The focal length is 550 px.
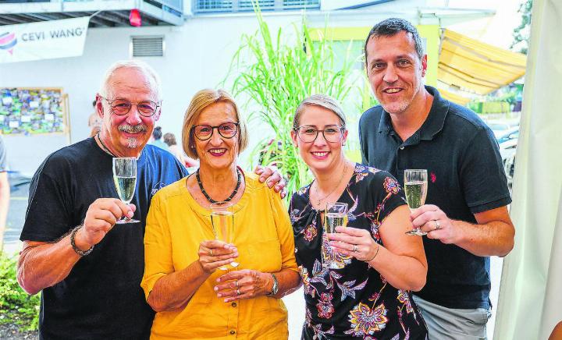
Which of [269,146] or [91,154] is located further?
[269,146]

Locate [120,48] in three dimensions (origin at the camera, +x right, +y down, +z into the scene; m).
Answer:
(-3.17, -2.40, 10.84)

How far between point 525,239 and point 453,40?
907 centimetres

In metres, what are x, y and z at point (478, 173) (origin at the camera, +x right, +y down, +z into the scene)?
(0.78, 0.01, 2.17)

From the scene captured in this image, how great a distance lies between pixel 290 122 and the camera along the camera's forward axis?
4.18 metres

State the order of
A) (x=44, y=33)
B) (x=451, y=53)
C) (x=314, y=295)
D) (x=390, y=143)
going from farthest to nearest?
(x=451, y=53) → (x=44, y=33) → (x=390, y=143) → (x=314, y=295)

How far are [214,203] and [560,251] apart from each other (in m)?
1.28

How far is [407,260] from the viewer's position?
187 centimetres

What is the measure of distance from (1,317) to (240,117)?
10.6 ft

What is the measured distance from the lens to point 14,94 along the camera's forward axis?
1116 centimetres

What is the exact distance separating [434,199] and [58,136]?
10.5 metres

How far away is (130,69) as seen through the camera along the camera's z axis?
2.25 metres

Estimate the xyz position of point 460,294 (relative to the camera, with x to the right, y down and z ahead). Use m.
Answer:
(0.74, 0.51, 2.27)

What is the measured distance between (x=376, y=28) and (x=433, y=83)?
648cm

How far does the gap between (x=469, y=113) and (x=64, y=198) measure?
1665mm

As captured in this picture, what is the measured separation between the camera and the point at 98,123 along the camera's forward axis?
579 cm

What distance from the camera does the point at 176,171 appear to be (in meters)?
2.52

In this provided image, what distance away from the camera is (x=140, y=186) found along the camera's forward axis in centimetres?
229

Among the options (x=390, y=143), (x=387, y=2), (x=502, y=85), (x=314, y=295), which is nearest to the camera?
(x=314, y=295)

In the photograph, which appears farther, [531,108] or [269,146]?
[269,146]

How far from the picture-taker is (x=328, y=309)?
198cm

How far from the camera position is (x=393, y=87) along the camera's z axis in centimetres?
232
